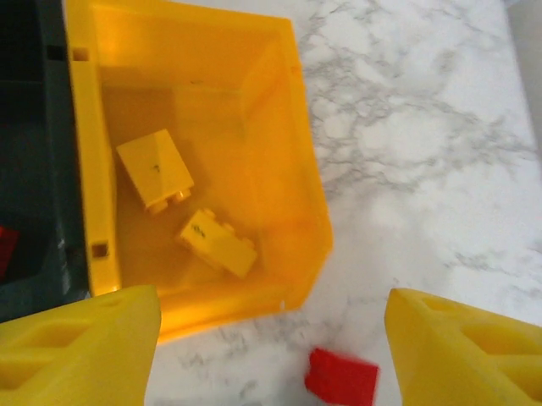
(1) Is a left pan the correct fix for the black bin at (x=34, y=126) being off-centre?
Solution: Yes
(2) With the camera held level facing south, which way from centre lies the black bin at (x=34, y=126), west or east?
Solution: East
